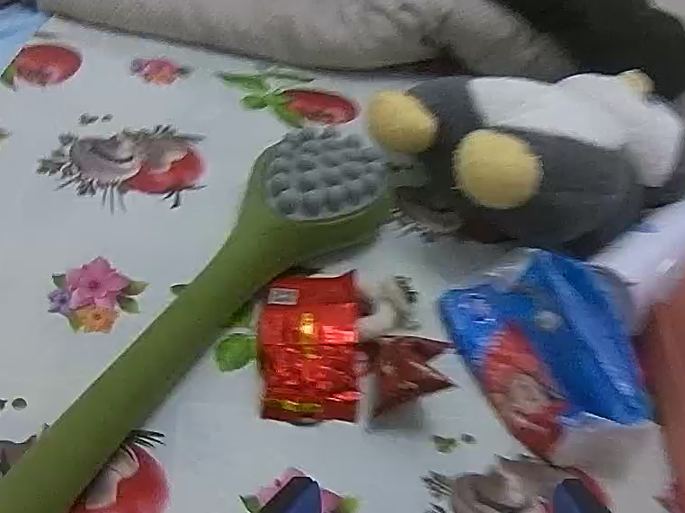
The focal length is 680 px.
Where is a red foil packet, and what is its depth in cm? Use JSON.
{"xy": [312, 362], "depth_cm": 36.5}
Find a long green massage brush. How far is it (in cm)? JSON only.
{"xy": [316, 192], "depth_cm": 41.7}
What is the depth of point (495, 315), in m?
0.443
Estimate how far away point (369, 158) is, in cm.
46.1
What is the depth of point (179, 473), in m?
0.313
